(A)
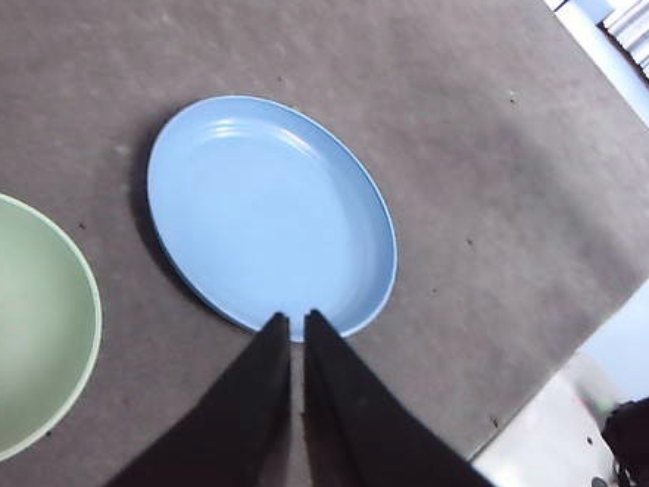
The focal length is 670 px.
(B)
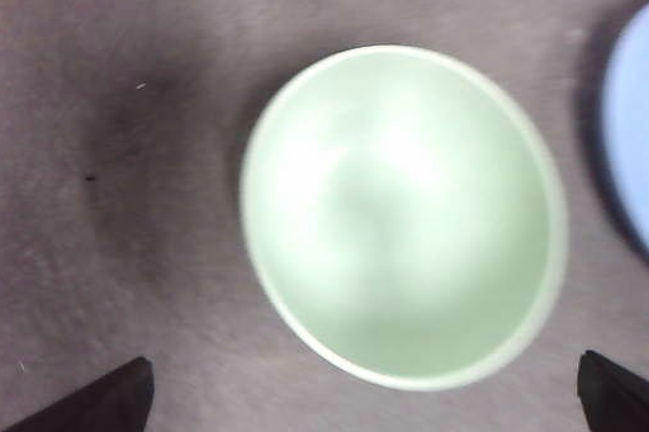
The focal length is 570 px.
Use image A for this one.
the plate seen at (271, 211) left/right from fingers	0.021 m left.
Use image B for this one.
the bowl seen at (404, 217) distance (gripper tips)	0.171 m.
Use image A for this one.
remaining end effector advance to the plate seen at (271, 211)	0.349 m.
